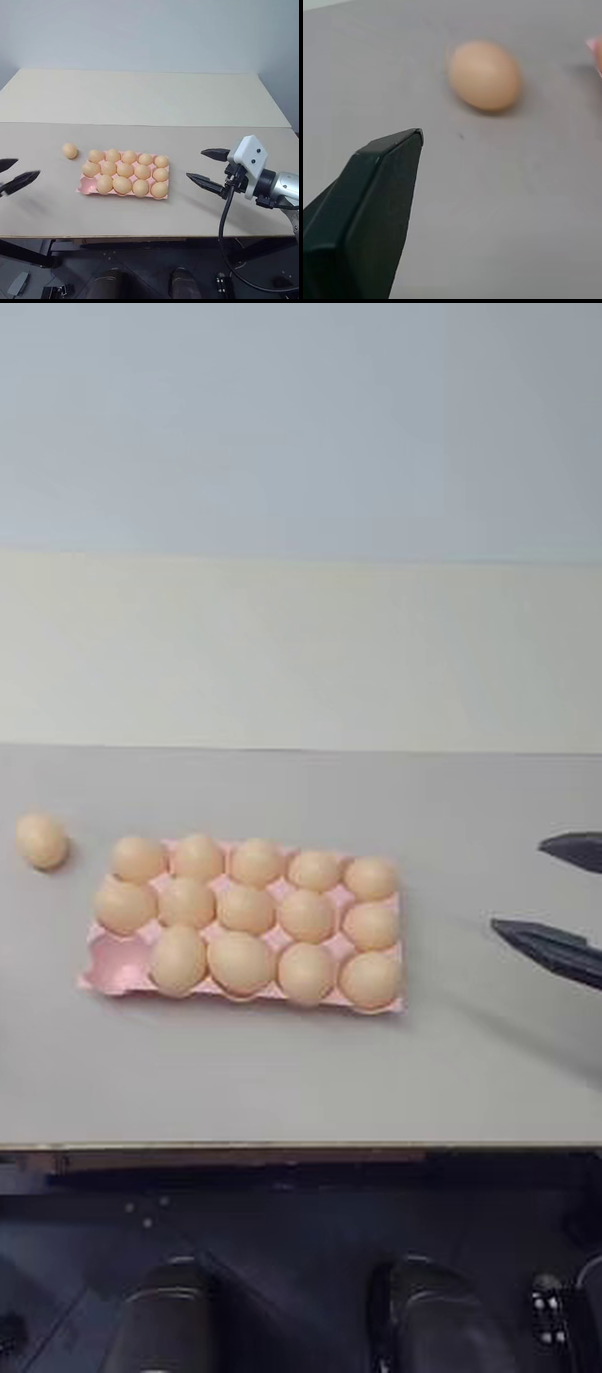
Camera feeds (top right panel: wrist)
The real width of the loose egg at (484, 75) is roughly 4.2 centimeters.
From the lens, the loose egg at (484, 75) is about 20.8 centimeters away.
